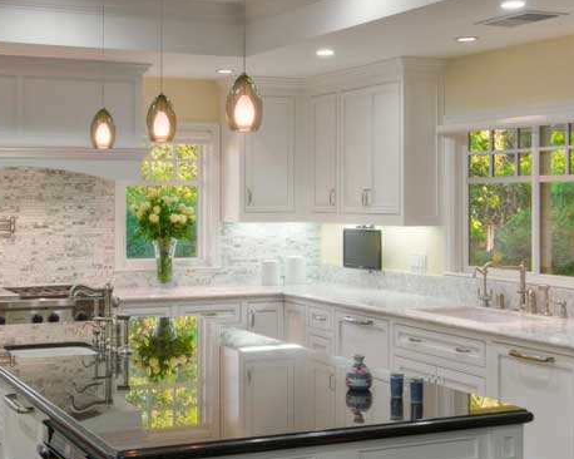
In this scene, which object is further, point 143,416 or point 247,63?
point 247,63

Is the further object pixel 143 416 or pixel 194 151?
pixel 194 151

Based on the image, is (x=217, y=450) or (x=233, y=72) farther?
(x=233, y=72)

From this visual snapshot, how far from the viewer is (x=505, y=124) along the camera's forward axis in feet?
19.6

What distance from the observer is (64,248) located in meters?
7.20

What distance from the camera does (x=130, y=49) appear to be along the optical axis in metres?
6.11

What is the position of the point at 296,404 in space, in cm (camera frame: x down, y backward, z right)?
(53, -306, 3)

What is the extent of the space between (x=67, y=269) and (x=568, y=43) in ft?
12.3

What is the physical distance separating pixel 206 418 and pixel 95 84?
14.1 ft

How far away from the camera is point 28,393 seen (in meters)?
3.27

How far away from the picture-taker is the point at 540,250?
5904 mm

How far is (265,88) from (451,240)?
1.81 m

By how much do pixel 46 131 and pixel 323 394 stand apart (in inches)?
156

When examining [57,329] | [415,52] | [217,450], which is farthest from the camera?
[415,52]

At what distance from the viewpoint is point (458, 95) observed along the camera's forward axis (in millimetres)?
6437

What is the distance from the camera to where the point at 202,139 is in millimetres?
7731

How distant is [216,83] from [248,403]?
496cm

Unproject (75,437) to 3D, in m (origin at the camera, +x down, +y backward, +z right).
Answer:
(0.58, -2.78, -0.59)

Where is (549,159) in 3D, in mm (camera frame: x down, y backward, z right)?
(-397, -5860, 1501)

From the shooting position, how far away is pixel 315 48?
603 cm

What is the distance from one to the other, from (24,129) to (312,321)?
2.31m

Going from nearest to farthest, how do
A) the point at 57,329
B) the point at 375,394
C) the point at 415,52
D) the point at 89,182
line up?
the point at 375,394 → the point at 57,329 → the point at 415,52 → the point at 89,182

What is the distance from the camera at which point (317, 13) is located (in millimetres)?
5627
